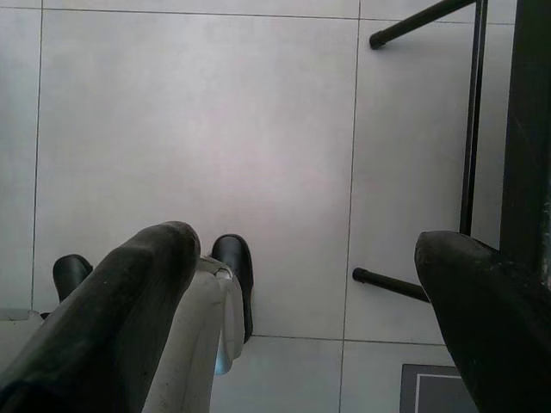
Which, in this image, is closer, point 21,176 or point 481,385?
point 481,385

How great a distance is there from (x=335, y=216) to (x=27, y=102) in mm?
571

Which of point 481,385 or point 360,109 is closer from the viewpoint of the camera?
point 481,385

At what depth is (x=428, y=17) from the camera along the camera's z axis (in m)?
0.532

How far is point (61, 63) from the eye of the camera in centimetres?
60.1

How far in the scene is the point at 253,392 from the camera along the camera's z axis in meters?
0.640

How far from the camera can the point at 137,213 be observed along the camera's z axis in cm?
62.1

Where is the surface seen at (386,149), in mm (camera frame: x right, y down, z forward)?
(195, -94, 617)

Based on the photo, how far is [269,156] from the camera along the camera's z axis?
2.022 ft

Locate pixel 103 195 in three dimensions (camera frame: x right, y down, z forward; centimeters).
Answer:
(-30.7, -1.2, 61.9)

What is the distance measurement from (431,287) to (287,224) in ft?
1.741

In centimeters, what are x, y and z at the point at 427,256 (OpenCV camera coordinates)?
(4.1, 1.5, 9.3)

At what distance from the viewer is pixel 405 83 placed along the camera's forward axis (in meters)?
0.608

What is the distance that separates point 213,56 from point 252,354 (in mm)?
536

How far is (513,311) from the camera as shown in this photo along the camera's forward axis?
63 mm

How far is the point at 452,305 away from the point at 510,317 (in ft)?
0.063

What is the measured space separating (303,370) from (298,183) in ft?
1.118

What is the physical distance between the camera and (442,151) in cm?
61.5

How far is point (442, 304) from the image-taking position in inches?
3.42

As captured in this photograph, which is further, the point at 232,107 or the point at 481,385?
the point at 232,107

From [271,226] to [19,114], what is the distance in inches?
18.89
